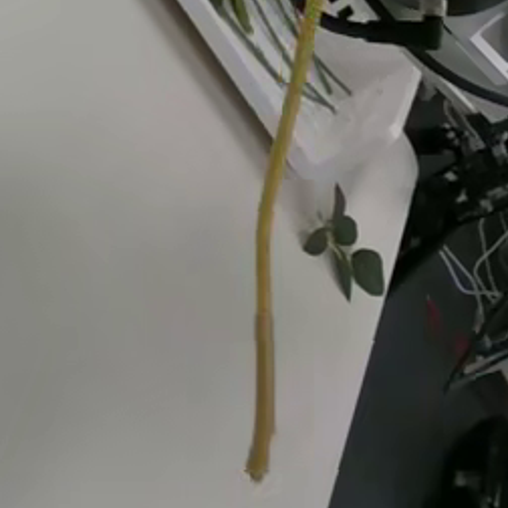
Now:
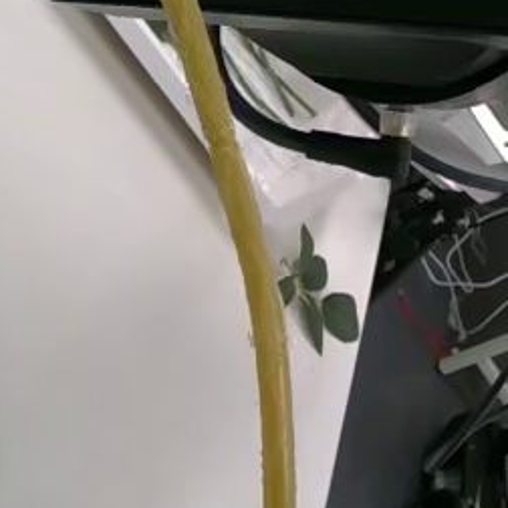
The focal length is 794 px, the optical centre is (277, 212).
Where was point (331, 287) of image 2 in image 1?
[360, 244]
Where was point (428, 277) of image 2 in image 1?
[454, 284]
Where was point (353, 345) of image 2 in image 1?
[378, 300]
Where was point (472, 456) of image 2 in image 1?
[494, 458]
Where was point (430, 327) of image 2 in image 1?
[456, 338]
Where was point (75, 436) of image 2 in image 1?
[139, 326]
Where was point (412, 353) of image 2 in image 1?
[437, 357]
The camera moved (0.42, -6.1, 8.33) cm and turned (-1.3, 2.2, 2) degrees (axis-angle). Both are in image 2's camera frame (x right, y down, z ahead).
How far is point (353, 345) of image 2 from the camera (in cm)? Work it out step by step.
Same point in image 1: (378, 300)
Lens distortion: small
With the camera's turn undone = (378, 300) rotated by (1.3, -2.2, -2) degrees = (350, 278)
Shift in y = 278 - 345 = -67 px
Pixels from centre = 278 - 212 = 66 px
Depth = (focal length × move down - pixels from centre × move ahead) / shift = (794 × (-6.1) - 66 × 8.33) / (-67) = (-4843.4 - 549.78) / (-67) = -5393.18 / (-67) = 80.5 cm
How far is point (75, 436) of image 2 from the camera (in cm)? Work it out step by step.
Same point in image 1: (139, 326)
Lens distortion: small
With the camera's turn undone = (139, 326) rotated by (1.3, -2.2, -2) degrees = (112, 314)
Shift in y = 314 - 436 = -122 px
Pixels from centre = 314 - 212 = 102 px
Depth = (focal length × move down - pixels from centre × move ahead) / shift = (794 × (-6.1) - 102 × 8.33) / (-122) = (-4843.4 - 849.66) / (-122) = -5693.06 / (-122) = 46.7 cm
